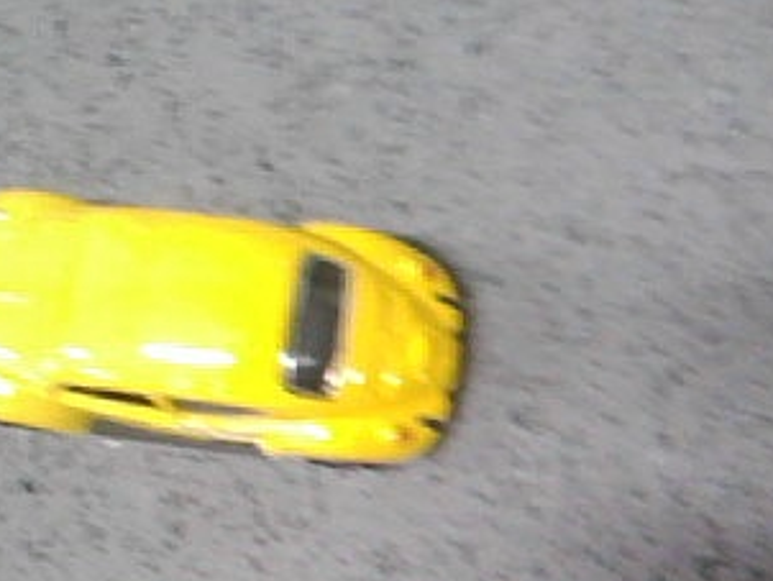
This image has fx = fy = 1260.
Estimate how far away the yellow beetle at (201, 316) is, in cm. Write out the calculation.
True span ≈ 4.4 cm
Opposite edges: (188, 439), (213, 216)
Span in the image = √((213 - 188)² + (439 - 216)²) = 224 px
Depth = focal length · true span / span in the image = 1260 · 4.4 / 224 = 24.8 cm
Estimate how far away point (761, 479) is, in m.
0.24
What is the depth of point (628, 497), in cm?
24.8
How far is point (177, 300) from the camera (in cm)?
23.4
